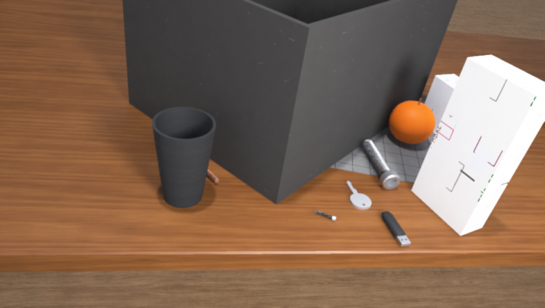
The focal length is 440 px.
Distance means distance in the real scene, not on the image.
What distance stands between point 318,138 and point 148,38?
10.23 inches

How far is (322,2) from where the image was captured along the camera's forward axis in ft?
2.731

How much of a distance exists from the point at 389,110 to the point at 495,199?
0.224m

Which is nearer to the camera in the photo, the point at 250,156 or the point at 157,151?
the point at 157,151

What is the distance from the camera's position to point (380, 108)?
64.7cm

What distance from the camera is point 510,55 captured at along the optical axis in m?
1.098

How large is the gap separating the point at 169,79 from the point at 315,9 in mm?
396

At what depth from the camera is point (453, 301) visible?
1341mm

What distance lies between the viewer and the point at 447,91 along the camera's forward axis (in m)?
0.681

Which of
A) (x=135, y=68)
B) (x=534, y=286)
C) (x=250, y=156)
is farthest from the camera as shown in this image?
(x=534, y=286)

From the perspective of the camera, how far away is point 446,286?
54.53 inches

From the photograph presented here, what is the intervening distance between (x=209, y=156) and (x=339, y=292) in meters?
0.969

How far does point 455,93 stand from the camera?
0.495m

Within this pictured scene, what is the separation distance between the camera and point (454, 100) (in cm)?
49.9

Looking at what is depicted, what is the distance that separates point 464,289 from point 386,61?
3.542ft

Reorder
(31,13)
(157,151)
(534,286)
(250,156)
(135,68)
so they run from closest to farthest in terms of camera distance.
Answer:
(157,151)
(250,156)
(135,68)
(31,13)
(534,286)

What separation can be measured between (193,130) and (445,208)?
1.054 ft

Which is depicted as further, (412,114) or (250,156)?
(412,114)

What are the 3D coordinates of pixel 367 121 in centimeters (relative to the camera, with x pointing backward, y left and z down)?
(-63.3, -13.9, -4.7)

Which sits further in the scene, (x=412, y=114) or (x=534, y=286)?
(x=534, y=286)

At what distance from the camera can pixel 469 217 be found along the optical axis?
1.668 ft

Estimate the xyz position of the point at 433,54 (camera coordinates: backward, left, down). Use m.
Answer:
(-0.719, -0.266, -0.164)

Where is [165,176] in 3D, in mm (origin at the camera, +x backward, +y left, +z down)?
(-475, 117, 25)
